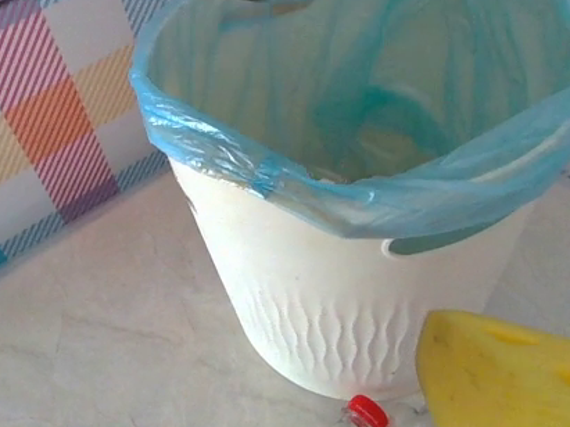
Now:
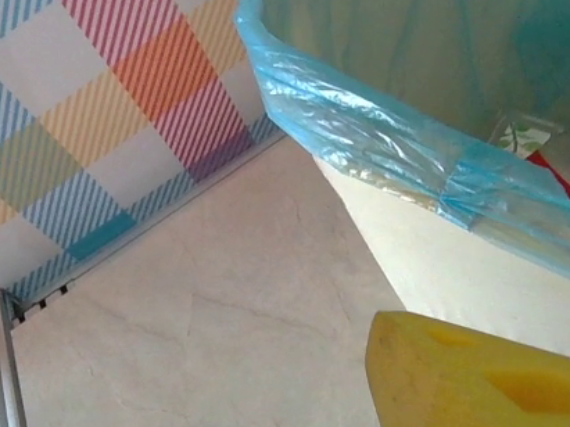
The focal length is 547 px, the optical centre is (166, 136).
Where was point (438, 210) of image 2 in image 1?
[250, 189]
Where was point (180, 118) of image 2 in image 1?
[58, 163]
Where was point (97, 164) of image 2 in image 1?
out of view
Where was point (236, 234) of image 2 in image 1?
[102, 265]
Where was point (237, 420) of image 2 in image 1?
[98, 419]
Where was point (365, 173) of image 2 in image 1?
[211, 171]
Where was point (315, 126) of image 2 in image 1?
[182, 144]
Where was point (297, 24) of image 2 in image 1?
[168, 85]
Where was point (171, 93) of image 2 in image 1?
[52, 140]
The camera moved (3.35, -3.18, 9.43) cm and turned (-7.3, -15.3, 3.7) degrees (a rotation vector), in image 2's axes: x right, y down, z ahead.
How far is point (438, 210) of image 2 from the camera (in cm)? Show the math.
In image 1: (250, 189)
Lens distortion: small
Without the rotation = (250, 189) rotated by (7.3, 15.3, -3.7) degrees = (411, 109)
Parallax in y = 109 - 210 = -101 px
Pixels from centre = 109 - 136 = -27 px
Depth = (focal length * move down - pixels from centre * move ahead) / parallax = (547 * (-3.18) - (-27) * 9.43) / (-101) = (-1739.46 - (-254.61)) / (-101) = -1484.85 / (-101) = 14.7 cm
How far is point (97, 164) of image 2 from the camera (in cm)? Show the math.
In image 1: out of view, so can't triangulate
Depth ≈ 59.4 cm
